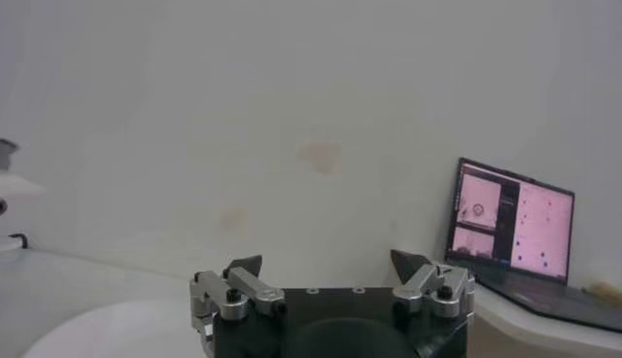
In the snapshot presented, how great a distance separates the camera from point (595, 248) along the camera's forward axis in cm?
87.5

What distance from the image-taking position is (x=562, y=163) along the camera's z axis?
0.845 metres

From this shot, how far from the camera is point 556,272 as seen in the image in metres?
0.797

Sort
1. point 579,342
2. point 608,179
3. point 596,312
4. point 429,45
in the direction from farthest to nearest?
point 608,179 → point 429,45 → point 596,312 → point 579,342

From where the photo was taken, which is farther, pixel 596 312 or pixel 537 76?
pixel 537 76

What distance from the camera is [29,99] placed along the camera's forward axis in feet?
2.011

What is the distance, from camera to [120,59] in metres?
0.643

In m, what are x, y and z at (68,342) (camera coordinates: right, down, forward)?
(-0.284, 0.183, 0.368)

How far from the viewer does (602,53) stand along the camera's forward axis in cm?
85.6

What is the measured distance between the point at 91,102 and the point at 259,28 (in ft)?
1.222

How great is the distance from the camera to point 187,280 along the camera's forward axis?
2.132 feet

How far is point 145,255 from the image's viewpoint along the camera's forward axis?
65.1 cm

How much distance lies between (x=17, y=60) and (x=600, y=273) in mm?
1471

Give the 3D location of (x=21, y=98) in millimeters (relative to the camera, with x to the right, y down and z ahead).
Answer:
(-561, -166, 611)

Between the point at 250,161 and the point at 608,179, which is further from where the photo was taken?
the point at 608,179

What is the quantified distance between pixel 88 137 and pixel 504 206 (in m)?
0.946

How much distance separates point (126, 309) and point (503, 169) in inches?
33.50

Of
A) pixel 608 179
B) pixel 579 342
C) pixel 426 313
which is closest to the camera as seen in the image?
pixel 426 313

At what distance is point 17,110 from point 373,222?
0.758m

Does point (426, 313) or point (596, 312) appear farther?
point (596, 312)

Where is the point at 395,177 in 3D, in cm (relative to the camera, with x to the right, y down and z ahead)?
(19.1, -1.7, 75.0)

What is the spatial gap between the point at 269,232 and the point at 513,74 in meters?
0.722

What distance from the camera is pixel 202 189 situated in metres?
0.667
